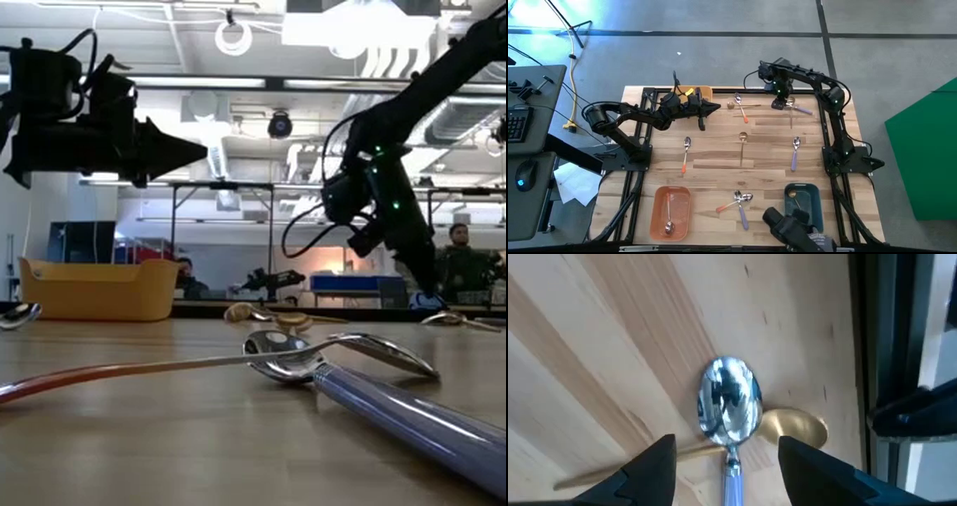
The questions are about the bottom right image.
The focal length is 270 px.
What forward advance puts the fingertips level with the gold spoon at (794, 426)?
approx. 46 mm

Does aligning the hand with the gold spoon at (794, 426) involve moving right?
yes

Along the approach direction, how far must the gripper still advance to reach the lavender-handled spoon at (728, 412)?
approx. 37 mm

